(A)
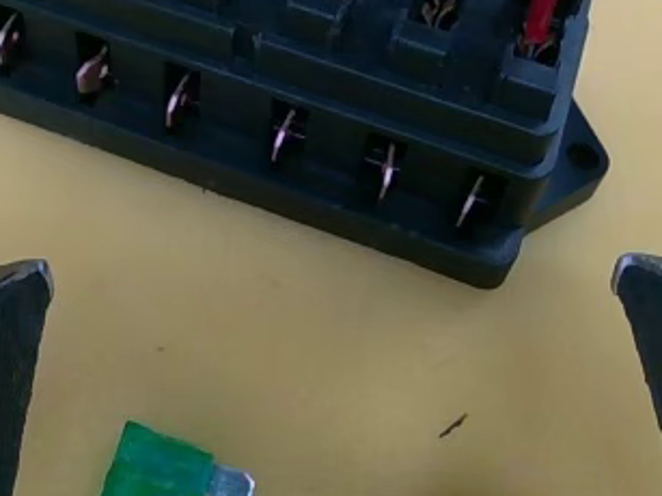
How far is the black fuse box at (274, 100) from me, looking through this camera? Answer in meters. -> 0.130 m.
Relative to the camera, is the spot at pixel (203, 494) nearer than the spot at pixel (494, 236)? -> Yep.
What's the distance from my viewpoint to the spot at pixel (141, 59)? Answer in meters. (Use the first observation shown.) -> 0.132 m.
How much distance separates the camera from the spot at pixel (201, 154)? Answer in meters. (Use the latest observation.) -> 0.136 m.
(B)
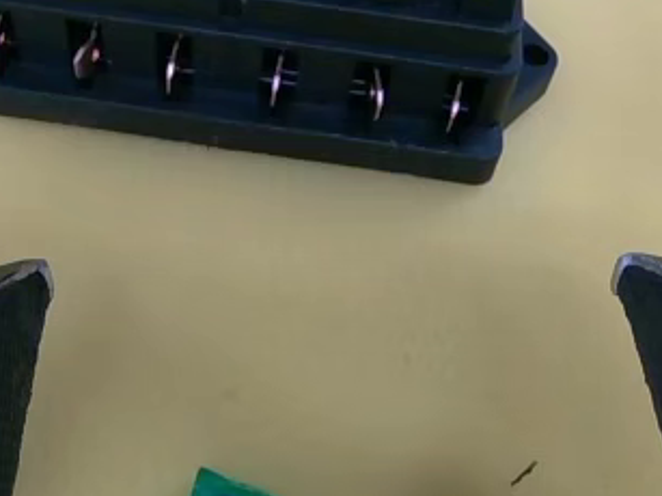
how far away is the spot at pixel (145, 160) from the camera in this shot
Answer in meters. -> 0.143 m.
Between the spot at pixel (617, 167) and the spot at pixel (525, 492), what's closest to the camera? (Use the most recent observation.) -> The spot at pixel (525, 492).
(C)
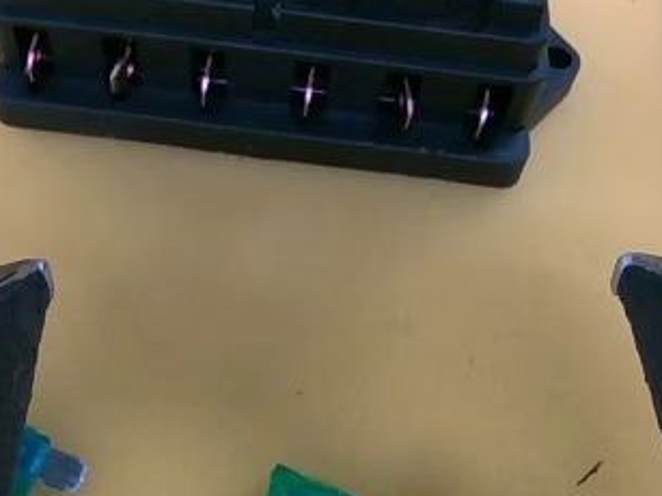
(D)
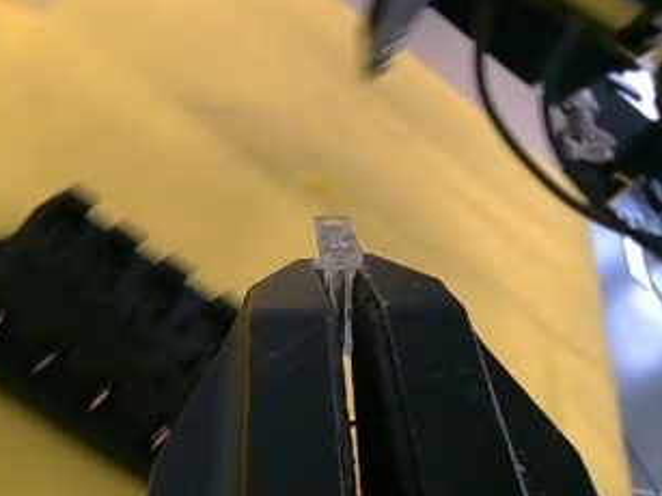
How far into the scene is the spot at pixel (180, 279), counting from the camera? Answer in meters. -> 0.210 m.
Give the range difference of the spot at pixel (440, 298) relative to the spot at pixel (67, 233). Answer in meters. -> -0.117 m.
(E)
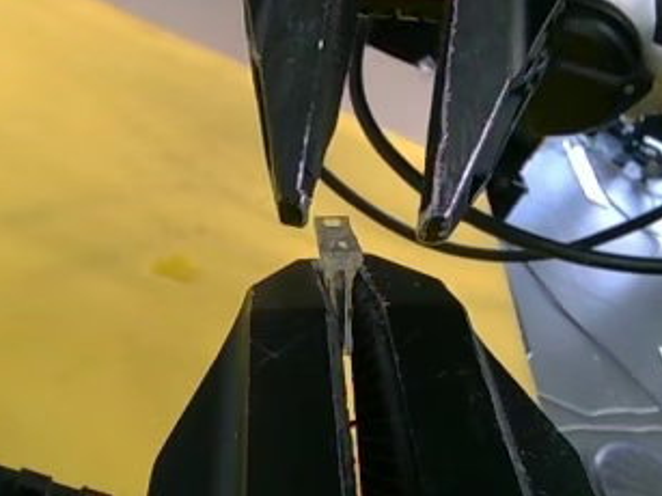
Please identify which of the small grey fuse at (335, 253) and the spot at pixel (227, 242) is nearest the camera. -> The small grey fuse at (335, 253).
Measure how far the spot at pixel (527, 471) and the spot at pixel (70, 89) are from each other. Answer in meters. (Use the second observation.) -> 0.092 m.
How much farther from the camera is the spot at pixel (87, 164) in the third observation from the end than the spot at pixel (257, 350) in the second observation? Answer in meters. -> 0.021 m.
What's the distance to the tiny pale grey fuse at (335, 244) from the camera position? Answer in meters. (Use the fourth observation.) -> 0.096 m.
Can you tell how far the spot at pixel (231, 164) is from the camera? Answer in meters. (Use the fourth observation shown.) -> 0.331 m.
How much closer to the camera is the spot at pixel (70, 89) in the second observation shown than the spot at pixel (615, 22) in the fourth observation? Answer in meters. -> 0.055 m.
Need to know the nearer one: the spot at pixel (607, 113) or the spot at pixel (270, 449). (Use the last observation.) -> The spot at pixel (270, 449).
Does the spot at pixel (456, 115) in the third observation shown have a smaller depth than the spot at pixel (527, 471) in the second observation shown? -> Nope.
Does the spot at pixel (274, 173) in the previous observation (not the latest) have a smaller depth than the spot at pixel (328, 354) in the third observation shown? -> Nope.
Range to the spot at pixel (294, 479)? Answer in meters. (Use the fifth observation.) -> 0.062 m.
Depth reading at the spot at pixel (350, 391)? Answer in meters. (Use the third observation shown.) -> 0.127 m.
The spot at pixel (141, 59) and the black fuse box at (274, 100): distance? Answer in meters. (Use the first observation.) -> 0.023 m.
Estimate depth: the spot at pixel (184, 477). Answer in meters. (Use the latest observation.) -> 0.064 m.
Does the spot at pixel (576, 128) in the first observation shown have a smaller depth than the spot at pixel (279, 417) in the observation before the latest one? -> Nope.
